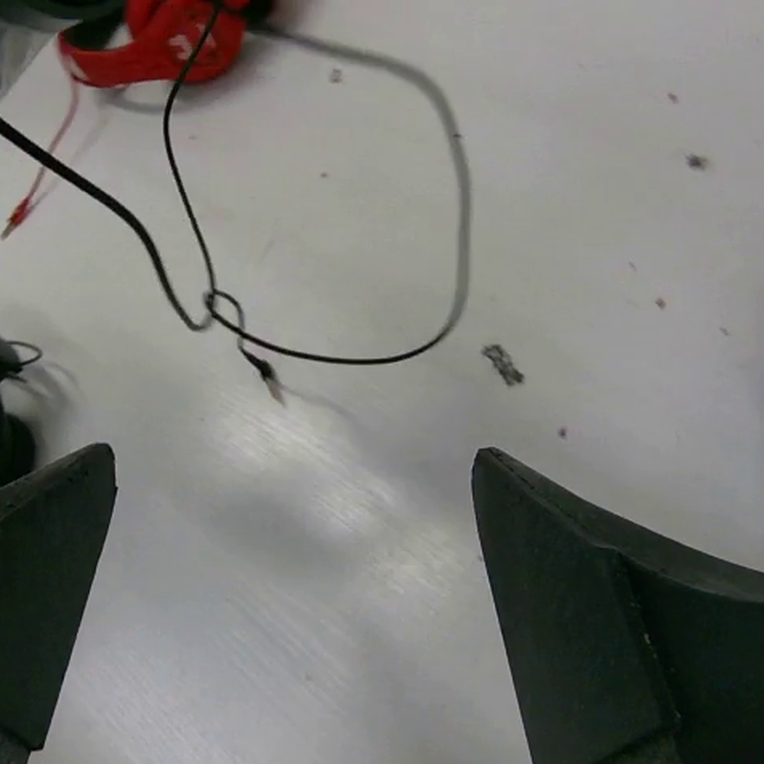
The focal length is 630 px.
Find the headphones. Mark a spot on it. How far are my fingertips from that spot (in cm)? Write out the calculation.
Where the fingertips would meet: pixel (290, 460), depth ≈ 14.9 cm
Headphones: pixel (167, 28), depth ≈ 44.3 cm
Forward = object depth - fingertip depth = 44.3 - 14.9 = 29.4 cm
Right of the fingertips ≈ -9.9 cm
Down from the fingertips ≈ -26.9 cm
Distance = √(forward² + right² + down²) = √(29.4² + (-9.9)² + (-26.9)²) = 41.1 cm
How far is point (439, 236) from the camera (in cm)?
39.1
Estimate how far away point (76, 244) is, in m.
0.475
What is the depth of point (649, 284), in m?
0.343
